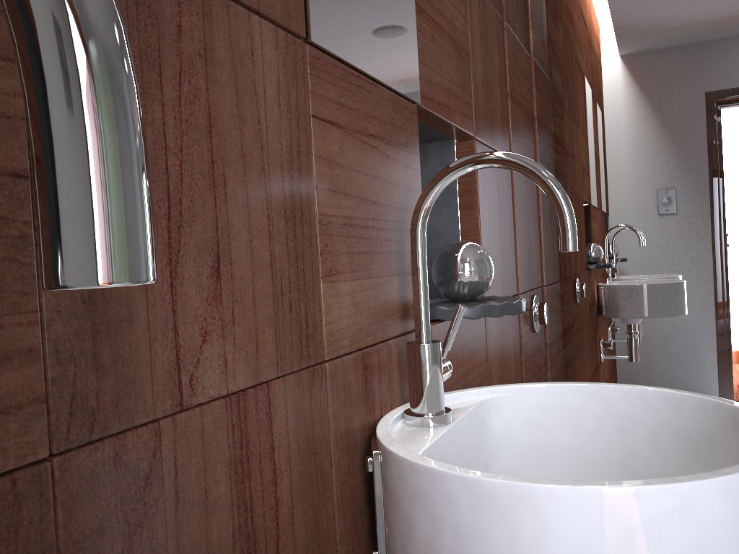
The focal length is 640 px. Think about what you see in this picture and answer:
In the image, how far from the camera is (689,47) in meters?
1.87

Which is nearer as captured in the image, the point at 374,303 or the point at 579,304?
the point at 374,303

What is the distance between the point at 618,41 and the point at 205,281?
6.11ft

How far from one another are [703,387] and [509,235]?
92cm

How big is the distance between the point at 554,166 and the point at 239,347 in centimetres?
173

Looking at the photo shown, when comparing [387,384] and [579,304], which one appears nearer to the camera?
[387,384]

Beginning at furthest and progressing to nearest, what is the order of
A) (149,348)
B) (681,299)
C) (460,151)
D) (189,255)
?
1. (681,299)
2. (460,151)
3. (189,255)
4. (149,348)

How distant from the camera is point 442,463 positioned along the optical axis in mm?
571

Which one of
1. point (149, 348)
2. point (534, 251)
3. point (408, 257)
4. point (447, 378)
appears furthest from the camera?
point (534, 251)

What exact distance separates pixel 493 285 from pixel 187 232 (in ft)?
3.00

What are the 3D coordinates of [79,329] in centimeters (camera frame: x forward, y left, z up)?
(37, 17, -3)

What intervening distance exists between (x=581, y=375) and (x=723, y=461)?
1339 mm

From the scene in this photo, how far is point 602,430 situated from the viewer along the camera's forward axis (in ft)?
2.83

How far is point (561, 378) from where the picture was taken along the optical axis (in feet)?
6.52

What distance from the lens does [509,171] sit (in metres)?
1.47

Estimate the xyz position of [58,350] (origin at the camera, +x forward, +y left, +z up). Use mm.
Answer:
(358, 174, -41)

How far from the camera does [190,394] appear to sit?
18.0 inches

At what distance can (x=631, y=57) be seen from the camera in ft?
6.36

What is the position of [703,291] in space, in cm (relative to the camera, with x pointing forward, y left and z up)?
(189, -98, -4)

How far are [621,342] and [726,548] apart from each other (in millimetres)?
1571

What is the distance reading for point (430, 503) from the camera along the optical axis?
567 mm

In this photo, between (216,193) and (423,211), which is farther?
(423,211)

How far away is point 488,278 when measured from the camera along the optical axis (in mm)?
1022
